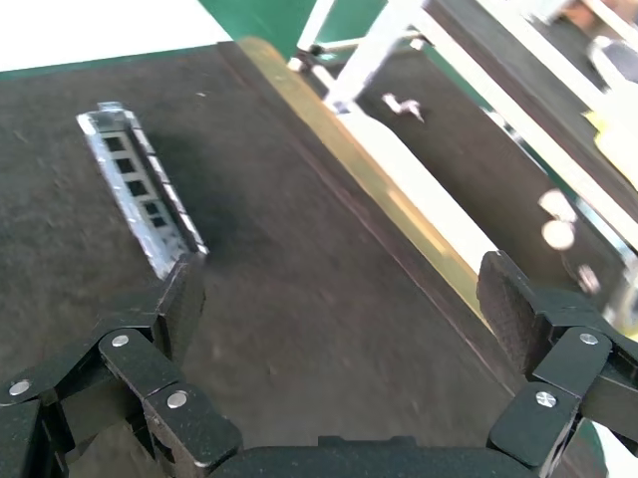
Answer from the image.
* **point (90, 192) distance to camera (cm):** 28.1
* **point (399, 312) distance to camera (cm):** 33.8
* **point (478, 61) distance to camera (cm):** 83.7
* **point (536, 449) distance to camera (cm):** 7.2
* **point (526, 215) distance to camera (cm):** 132.5
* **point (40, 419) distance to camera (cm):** 8.5
